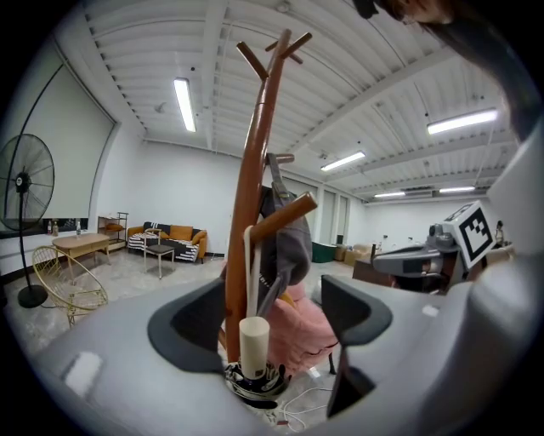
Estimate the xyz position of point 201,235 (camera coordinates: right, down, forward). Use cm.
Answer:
(-150.1, 39.8, 244.2)

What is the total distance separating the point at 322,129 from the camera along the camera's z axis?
1.843m

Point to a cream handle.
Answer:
[252,342]

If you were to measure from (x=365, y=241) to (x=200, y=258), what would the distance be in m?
6.010

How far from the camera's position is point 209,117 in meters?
1.798

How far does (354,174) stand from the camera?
3.196 m

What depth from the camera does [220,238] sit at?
2.928m

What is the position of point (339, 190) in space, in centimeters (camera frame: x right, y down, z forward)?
(249.3, -99.1, 454.1)

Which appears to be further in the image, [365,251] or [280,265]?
[365,251]

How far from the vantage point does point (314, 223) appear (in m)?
4.117

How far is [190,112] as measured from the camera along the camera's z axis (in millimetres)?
1397

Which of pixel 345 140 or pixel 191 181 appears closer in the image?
pixel 345 140

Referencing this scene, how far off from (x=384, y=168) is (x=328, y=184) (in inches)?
75.94

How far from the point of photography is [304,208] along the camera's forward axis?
0.109 metres

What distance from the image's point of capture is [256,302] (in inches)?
5.34

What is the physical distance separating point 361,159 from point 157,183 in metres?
4.945

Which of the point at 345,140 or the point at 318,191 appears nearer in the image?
the point at 345,140

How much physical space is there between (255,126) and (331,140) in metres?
2.790
